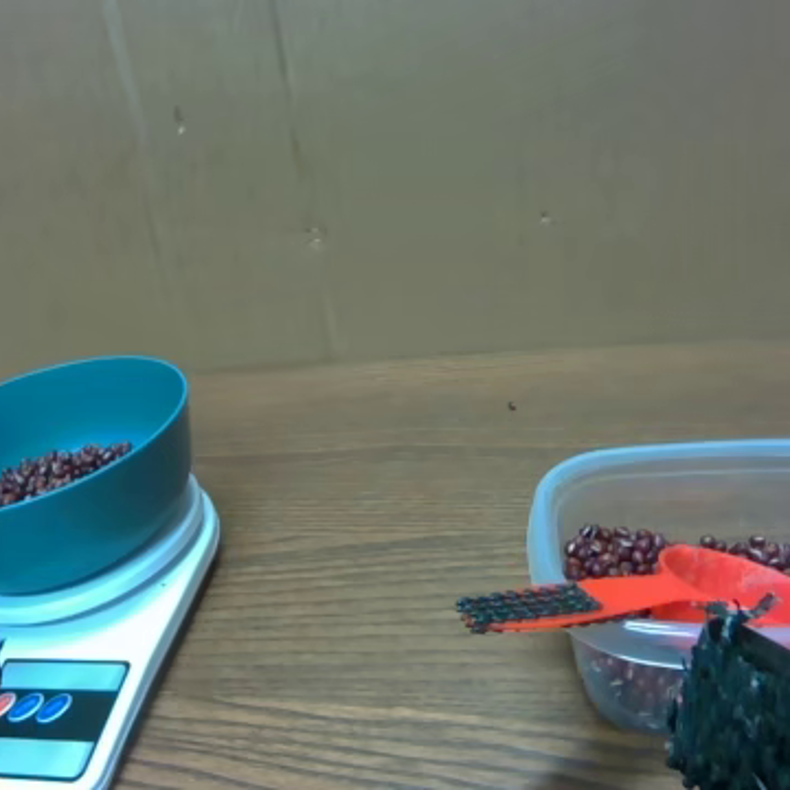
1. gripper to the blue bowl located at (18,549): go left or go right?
left
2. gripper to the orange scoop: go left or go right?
right
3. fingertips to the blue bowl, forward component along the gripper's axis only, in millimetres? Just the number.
189
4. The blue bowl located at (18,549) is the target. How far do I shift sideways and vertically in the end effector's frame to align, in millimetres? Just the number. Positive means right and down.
-150, 127
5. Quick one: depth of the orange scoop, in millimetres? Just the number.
274
